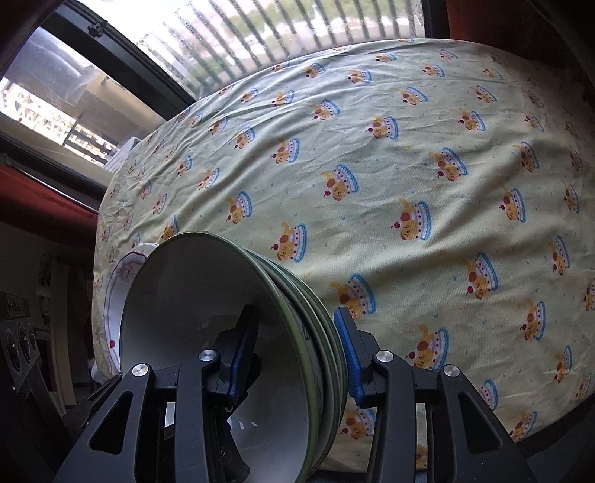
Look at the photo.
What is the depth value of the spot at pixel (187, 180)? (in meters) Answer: It's about 0.313 meters away.
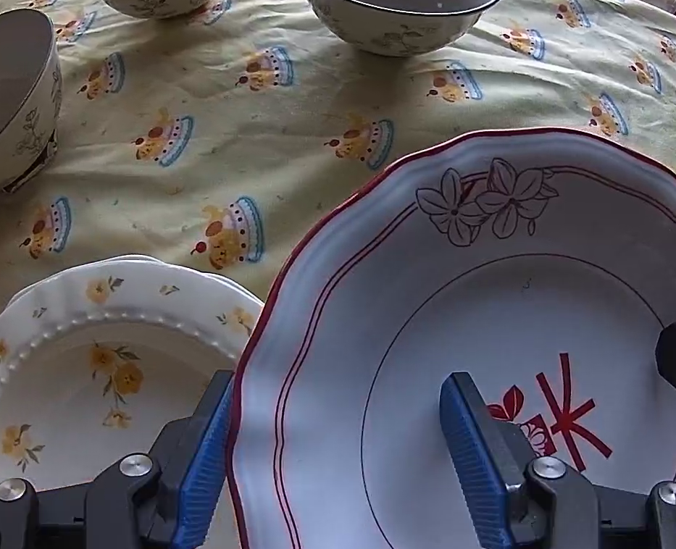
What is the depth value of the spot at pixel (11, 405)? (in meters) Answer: It's about 0.162 meters away.
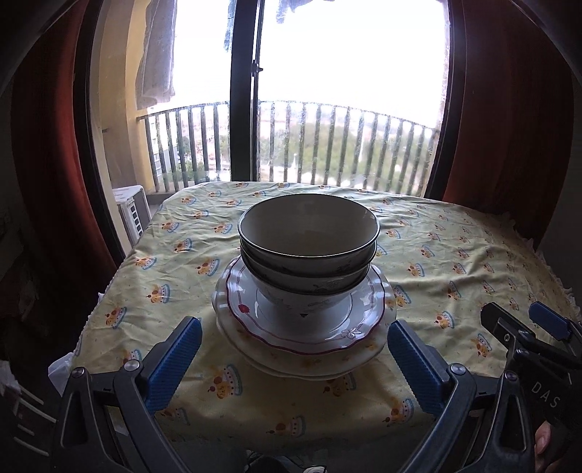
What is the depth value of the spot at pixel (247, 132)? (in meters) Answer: It's about 0.651 meters away.
